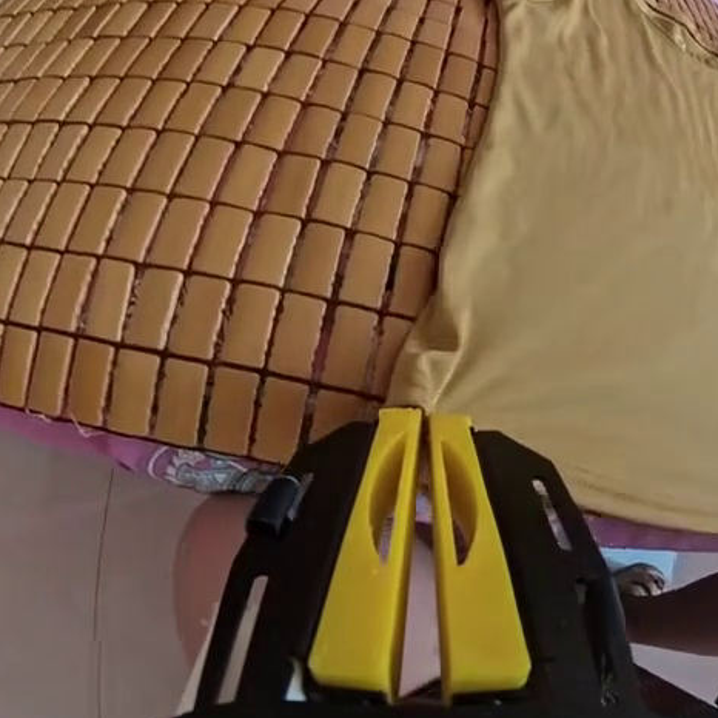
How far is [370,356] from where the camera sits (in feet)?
0.667

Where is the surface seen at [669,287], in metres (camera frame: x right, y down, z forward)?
(0.207, -0.055, 0.244)

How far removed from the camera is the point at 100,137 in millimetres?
213

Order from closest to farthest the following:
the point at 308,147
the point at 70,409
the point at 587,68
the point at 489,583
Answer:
the point at 489,583, the point at 70,409, the point at 308,147, the point at 587,68

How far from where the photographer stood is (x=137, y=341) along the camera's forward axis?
0.633 feet

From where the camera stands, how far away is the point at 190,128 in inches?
8.65

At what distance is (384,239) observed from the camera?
0.219m

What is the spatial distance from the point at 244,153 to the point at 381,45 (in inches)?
4.94

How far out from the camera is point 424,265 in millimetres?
217

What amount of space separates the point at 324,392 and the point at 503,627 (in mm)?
147

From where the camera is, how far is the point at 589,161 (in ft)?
0.839

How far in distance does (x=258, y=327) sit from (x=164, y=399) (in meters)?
0.054

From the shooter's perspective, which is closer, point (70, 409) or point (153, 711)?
point (70, 409)

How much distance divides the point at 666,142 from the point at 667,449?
0.849 ft

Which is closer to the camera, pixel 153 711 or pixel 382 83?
pixel 382 83

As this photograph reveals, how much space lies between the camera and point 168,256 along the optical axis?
0.203 meters

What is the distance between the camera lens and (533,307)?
22.2 centimetres

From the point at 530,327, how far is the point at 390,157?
0.122 m

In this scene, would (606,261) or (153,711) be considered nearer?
(606,261)

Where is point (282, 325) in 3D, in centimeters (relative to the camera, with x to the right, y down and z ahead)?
(-3.5, -1.6, 20.1)

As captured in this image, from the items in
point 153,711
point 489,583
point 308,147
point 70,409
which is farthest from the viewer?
point 153,711

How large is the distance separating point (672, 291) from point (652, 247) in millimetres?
34

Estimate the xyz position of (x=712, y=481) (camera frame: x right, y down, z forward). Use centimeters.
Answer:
(23.5, 7.8, 21.8)
